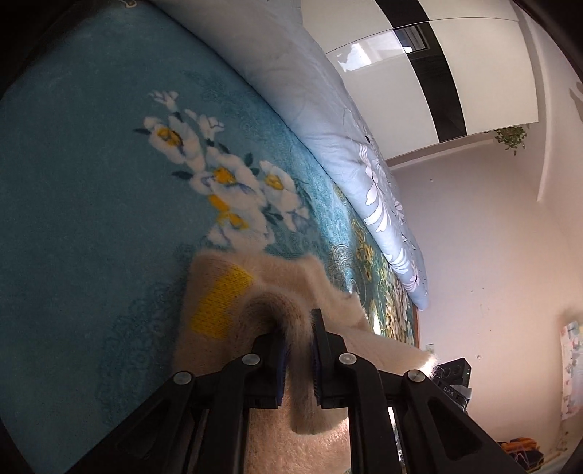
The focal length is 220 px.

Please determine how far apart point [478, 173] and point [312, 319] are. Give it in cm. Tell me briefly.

~342.0 centimeters

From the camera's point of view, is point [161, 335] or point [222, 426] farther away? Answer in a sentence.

I think point [161, 335].

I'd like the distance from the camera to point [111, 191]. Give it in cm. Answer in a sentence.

It's 10.1 centimeters away.

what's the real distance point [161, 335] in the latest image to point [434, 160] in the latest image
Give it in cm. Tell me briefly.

Just about 372.3 centimeters.

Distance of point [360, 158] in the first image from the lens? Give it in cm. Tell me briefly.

Depth: 43.0 centimeters.

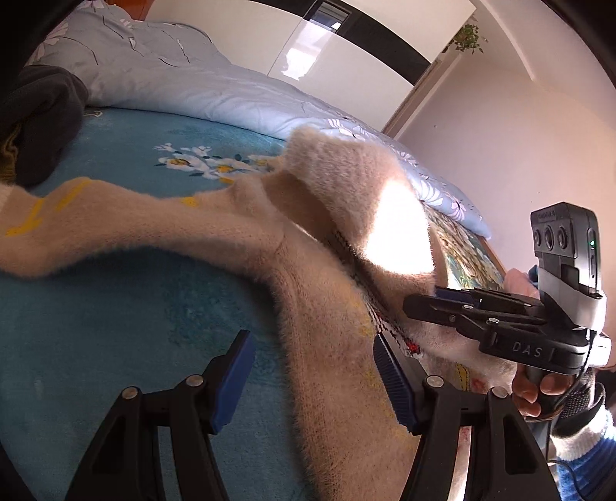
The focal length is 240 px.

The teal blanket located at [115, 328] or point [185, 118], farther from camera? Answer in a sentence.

I think point [185, 118].

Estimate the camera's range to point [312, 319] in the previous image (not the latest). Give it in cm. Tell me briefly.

About 10.9 centimeters from the camera.

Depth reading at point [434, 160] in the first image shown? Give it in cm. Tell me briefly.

Somewhere near 271.0 centimeters.

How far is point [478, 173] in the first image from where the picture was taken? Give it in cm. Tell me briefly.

About 214.3 centimeters.

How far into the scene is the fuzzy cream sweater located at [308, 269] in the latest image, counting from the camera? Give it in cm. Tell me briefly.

About 16.6 centimeters from the camera.

